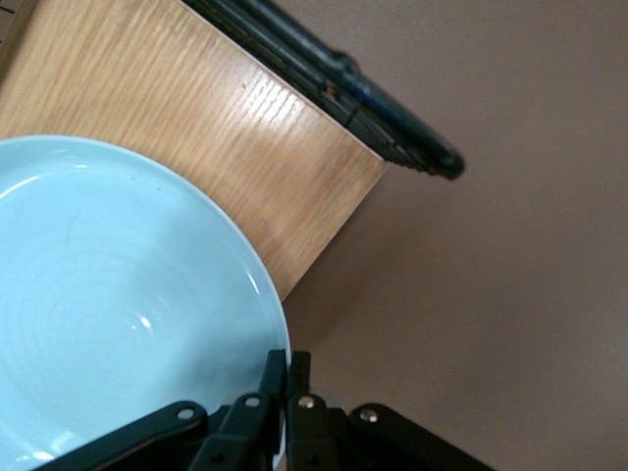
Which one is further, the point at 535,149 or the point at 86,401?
the point at 535,149

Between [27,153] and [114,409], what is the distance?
0.124 m

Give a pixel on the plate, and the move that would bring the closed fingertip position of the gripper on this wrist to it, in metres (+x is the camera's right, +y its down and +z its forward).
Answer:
(109, 295), offset (-0.084, -0.033, 0.008)

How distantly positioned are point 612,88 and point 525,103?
0.065 m

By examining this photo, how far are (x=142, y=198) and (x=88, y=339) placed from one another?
75 millimetres

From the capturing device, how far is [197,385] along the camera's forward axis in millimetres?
178

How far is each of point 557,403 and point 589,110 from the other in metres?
0.265

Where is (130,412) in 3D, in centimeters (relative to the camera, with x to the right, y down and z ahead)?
(-9.1, 8.6, 18.5)

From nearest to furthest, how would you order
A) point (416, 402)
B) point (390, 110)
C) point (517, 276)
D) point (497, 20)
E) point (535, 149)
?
point (390, 110), point (497, 20), point (535, 149), point (517, 276), point (416, 402)

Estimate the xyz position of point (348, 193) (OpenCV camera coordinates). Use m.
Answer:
(0.013, -0.018, 0.159)

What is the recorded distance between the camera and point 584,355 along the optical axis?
343 millimetres

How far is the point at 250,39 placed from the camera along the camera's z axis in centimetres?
11.7

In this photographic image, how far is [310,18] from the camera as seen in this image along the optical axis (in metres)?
0.287

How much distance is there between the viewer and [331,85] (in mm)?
75

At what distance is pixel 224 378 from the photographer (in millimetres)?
175

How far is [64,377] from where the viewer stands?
0.595 feet

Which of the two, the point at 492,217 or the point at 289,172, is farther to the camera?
the point at 492,217

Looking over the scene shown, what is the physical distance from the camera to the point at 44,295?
0.171 metres
